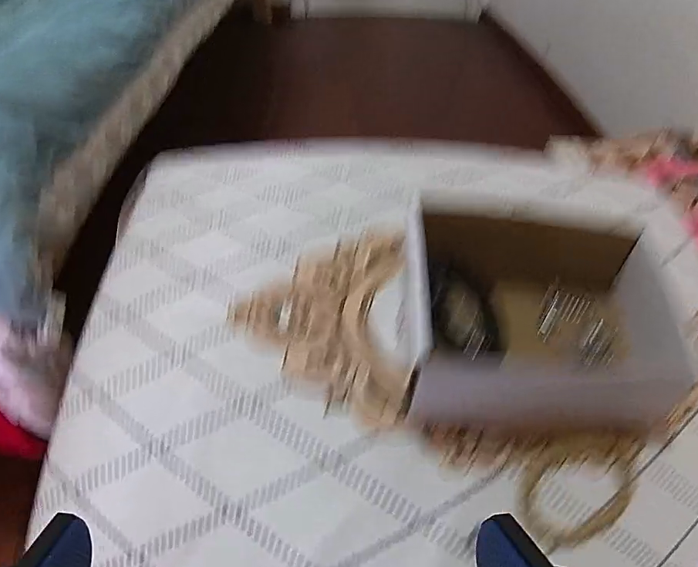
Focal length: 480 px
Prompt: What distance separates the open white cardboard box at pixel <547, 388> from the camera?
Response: approximately 23.0 cm

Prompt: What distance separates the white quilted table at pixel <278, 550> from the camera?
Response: approximately 22.1 cm

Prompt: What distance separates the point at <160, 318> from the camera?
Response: approximately 32.2 cm

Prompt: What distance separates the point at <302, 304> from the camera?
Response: approximately 33.2 cm

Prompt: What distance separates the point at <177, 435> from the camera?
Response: approximately 26.3 cm

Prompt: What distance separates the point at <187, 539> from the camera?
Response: approximately 22.1 cm

